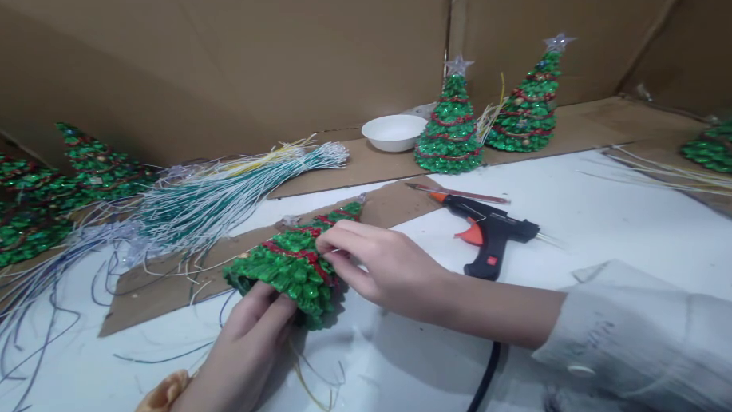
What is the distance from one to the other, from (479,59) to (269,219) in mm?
480

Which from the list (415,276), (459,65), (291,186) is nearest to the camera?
(415,276)

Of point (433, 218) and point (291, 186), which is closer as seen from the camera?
point (433, 218)

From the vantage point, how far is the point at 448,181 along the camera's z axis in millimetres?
372

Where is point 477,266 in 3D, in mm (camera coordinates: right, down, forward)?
(104, 74, 258)

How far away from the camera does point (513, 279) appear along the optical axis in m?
0.260

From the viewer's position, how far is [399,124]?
425 mm

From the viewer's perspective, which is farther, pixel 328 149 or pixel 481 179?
pixel 328 149

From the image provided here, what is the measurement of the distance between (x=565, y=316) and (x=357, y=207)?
0.214 metres

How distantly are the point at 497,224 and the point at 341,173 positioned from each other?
0.246 metres

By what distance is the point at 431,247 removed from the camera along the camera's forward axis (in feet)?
0.969

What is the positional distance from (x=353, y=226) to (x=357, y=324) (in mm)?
125

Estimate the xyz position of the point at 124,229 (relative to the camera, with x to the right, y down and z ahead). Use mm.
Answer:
(-352, 45, 365)

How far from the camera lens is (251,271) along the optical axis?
19.7 cm

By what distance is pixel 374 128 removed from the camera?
42.7 cm

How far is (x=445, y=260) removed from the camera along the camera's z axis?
0.932 ft

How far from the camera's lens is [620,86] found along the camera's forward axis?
47.2 cm

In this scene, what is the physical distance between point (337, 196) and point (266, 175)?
5.14 inches

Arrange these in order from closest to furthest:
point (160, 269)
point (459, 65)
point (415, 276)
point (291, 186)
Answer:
point (415, 276)
point (459, 65)
point (160, 269)
point (291, 186)

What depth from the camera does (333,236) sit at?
0.201 metres

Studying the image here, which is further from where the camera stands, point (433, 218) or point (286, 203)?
point (286, 203)

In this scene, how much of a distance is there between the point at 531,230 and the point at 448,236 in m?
0.082

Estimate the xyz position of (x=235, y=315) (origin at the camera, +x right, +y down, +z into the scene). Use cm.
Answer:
(-9.7, 10.6, 20.3)
